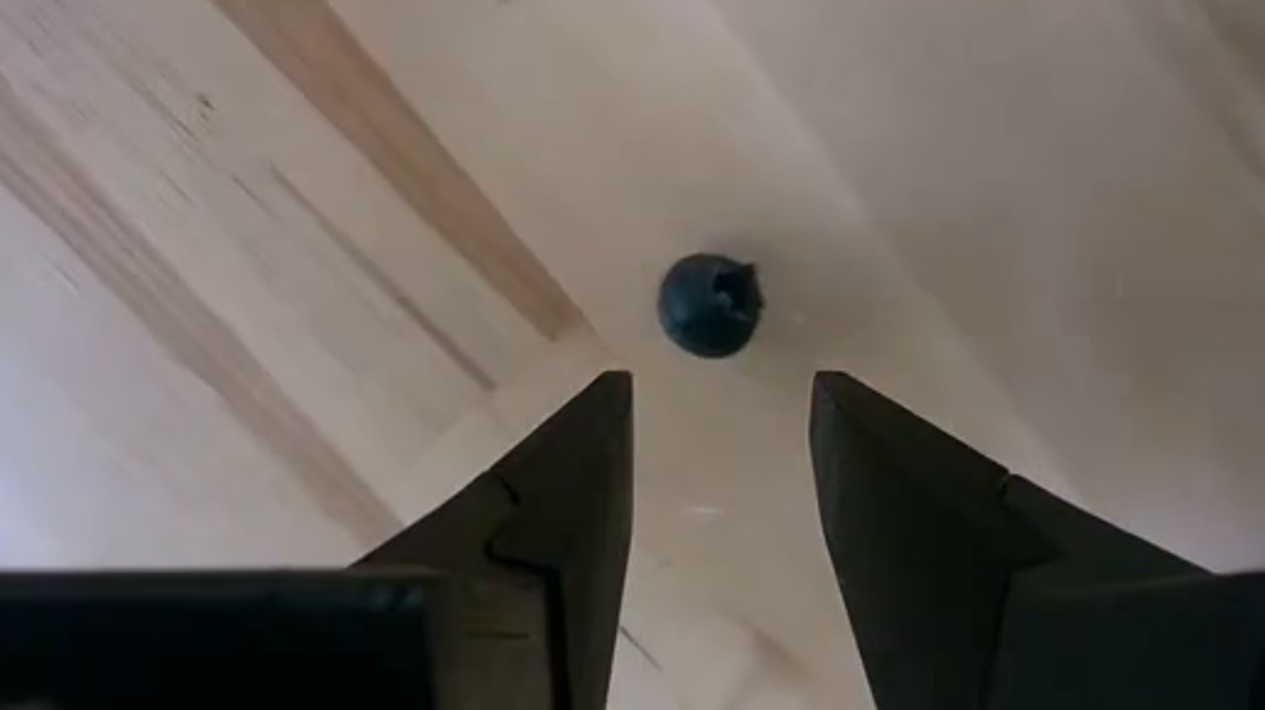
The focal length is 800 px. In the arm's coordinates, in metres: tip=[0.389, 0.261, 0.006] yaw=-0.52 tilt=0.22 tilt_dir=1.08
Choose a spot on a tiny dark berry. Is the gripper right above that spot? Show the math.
Tiny dark berry: at (708, 305)
Where the gripper would land: (729, 383)
Offset right in the image ≈ -0.004 m
Offset up in the image ≈ 0.014 m
Image right, in the arm's axes = (cos(yaw), sin(yaw)) = (cos(-0.52), sin(-0.52)) = (0.868, -0.497)
Image up, in the arm's axes = (-sin(yaw), cos(yaw)) = (0.497, 0.868)
Move = offset right * image right + offset up * image up = -0.004 * (0.868, -0.497) + 0.014 * (0.497, 0.868) = (0.003, 0.014) m
Target = tip + move = (0.389, 0.261) + (0.003, 0.014) = (0.392, 0.275) m
Length of the move = sqrt(0.003^2 + 0.014^2) = 0.014 m
Lined up (within 0.02 m)? 0.014 < 0.02, so yes
